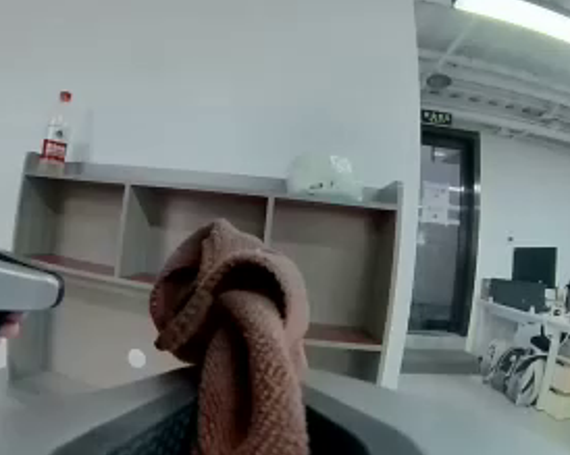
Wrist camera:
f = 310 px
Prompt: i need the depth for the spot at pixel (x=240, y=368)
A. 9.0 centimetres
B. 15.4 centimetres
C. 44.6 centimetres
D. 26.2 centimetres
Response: A

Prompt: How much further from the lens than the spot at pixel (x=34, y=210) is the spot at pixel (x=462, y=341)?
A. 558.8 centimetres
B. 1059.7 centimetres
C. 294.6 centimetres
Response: C

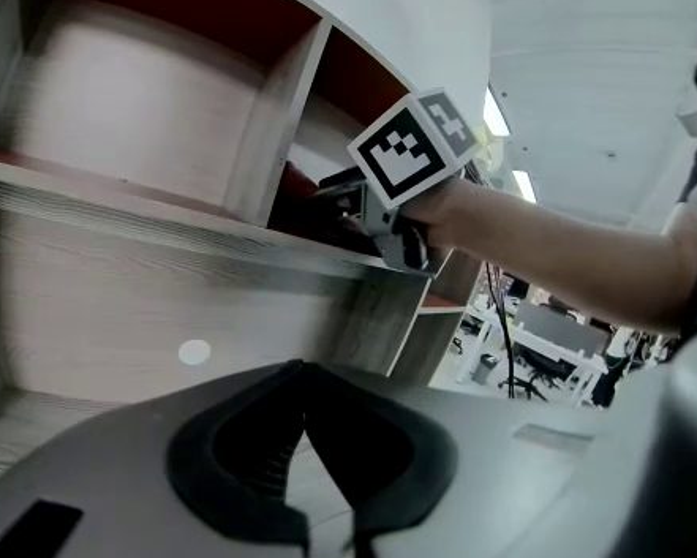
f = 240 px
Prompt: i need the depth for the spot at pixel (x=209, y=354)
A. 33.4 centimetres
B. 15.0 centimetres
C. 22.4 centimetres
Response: A

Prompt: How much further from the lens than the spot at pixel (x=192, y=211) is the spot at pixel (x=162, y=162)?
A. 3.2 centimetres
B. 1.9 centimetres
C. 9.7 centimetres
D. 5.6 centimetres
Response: D

